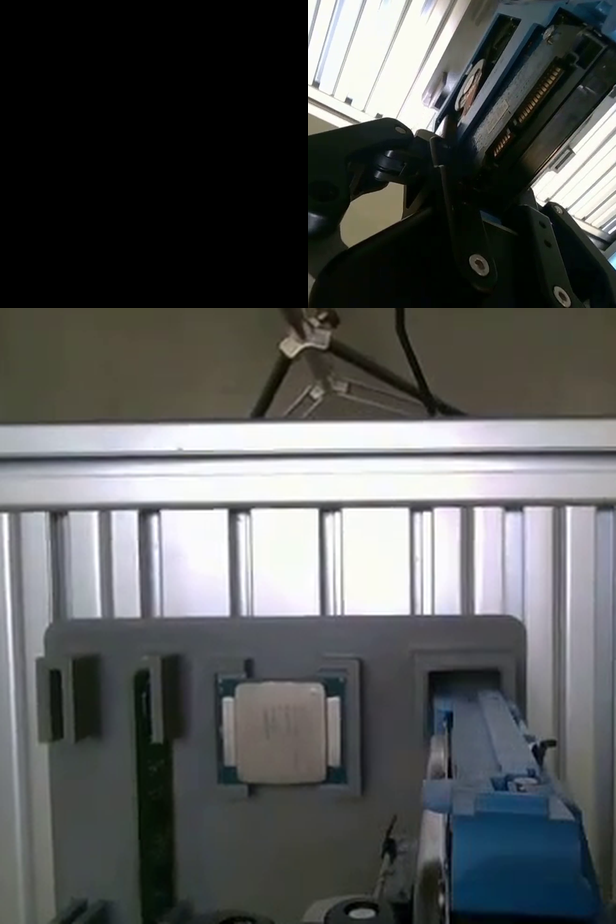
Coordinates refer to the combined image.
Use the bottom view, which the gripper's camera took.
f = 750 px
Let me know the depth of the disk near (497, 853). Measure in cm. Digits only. 11.0
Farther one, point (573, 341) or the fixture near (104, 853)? point (573, 341)
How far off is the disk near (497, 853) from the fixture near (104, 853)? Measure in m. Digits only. 0.258
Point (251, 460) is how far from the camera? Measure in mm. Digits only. 331
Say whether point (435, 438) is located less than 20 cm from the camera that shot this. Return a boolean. False
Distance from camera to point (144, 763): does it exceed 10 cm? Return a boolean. True
